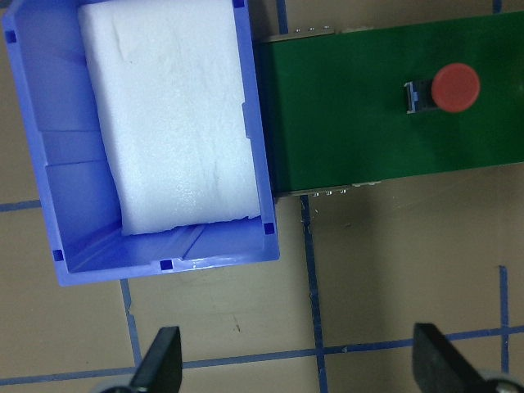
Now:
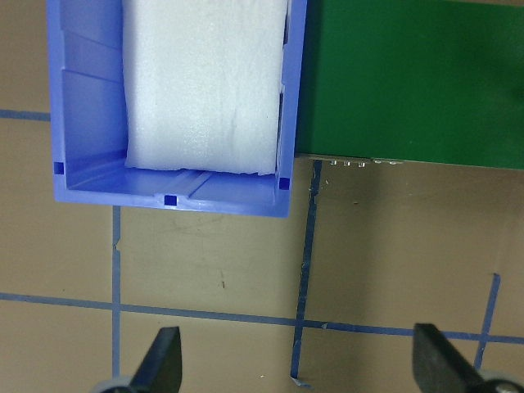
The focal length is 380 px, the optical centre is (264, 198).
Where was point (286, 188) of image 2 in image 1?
[272, 232]
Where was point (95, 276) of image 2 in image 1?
[114, 343]
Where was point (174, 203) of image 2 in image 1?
[170, 267]
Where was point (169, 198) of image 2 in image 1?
[165, 263]
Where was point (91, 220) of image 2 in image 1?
[101, 291]
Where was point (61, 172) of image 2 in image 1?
[61, 258]
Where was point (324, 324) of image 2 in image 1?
[344, 348]
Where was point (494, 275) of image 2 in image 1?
[500, 267]
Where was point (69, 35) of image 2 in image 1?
[46, 133]
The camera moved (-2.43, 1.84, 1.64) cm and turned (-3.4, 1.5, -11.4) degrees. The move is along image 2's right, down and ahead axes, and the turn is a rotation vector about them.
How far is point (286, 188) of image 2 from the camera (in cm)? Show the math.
Match in image 1: (272, 232)
Lens distortion: small
Without the rotation = (272, 232) rotated by (3.4, -1.5, 11.4) degrees = (257, 209)
Parallax in x = 257 - 286 = -29 px
Pixels from centre = 257 - 264 = -7 px
Depth = (focal length * move right - pixels from centre * move ahead) / parallax = (380 * (-2.43) - (-7) * 1.64) / (-29) = (-923.4 - (-11.48)) / (-29) = -911.92 / (-29) = 31.4 cm
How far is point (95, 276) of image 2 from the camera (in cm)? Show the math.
Match in image 1: (114, 343)
Lens distortion: small
Without the rotation = (114, 343) rotated by (3.4, -1.5, 11.4) degrees = (82, 286)
Parallax in x = 82 - 95 = -13 px
Pixels from centre = 82 - 264 = -182 px
Depth = (focal length * move right - pixels from centre * move ahead) / parallax = (380 * (-2.43) - (-182) * 1.64) / (-13) = (-923.4 - (-298.48)) / (-13) = -624.92 / (-13) = 48.1 cm
